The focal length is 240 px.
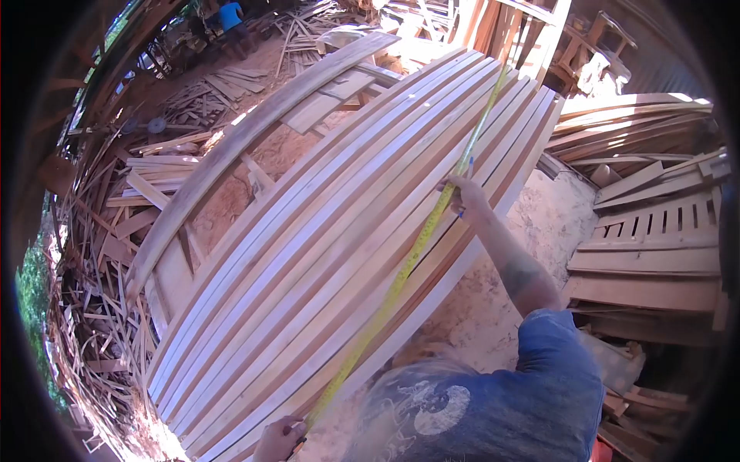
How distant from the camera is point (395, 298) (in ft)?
1.610

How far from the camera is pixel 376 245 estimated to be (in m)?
0.546

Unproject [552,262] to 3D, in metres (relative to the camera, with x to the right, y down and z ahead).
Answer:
(1.227, 0.168, 1.321)

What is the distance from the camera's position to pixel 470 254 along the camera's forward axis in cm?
50.0

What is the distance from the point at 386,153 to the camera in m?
0.629

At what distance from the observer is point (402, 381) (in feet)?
1.230

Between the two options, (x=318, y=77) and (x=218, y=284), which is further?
(x=318, y=77)

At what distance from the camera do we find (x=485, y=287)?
51.30 inches

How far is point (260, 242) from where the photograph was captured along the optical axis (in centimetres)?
59.2

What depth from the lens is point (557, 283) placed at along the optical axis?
1.285 meters

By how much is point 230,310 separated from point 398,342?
1.506ft

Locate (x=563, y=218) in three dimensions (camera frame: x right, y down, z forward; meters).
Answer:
(1.436, -0.154, 1.402)

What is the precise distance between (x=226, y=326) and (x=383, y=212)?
1.761 ft

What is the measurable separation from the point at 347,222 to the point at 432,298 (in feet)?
0.886

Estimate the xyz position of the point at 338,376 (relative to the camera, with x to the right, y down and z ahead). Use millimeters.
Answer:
(-72, 263, 392)

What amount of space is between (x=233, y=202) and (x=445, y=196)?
189.1 centimetres

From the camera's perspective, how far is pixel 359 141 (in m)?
0.664

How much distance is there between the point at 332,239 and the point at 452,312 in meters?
1.060

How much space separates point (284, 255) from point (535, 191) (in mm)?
1767
